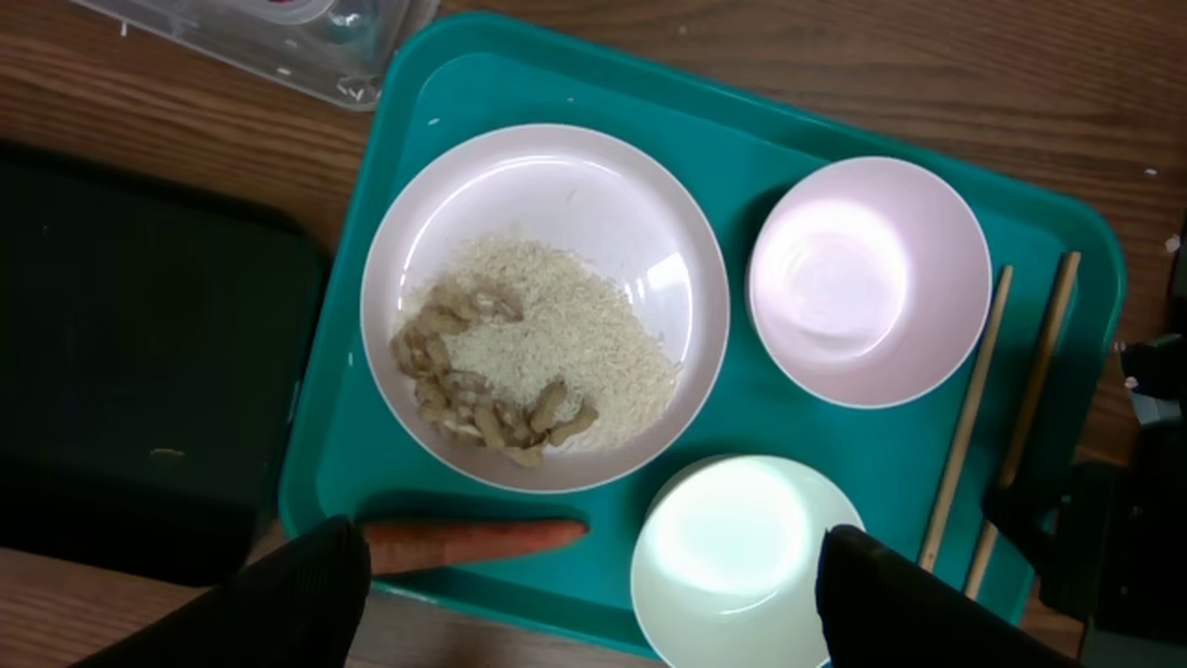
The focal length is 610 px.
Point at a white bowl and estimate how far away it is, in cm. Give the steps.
Location: (549, 184)
Edges: (362, 308), (727, 308)
Apparent span = 727 − 362 = 365 px
True span ≈ 18.5 cm
Distance = focal length × true span ÷ apparent span = 610 × 18.5 ÷ 365 = 30.9 cm
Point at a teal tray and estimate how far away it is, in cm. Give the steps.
Location: (488, 75)
Edges: (334, 270), (992, 471)
Apparent span = √((992 − 334)² + (471 − 270)²) = 688 px
True span ≈ 37.7 cm
Distance = focal length × true span ÷ apparent span = 610 × 37.7 ÷ 688 = 33.4 cm
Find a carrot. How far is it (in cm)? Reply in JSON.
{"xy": [414, 546], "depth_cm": 30.2}
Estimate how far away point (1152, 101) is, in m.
0.336
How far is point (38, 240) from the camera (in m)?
0.307
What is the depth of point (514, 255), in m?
0.315
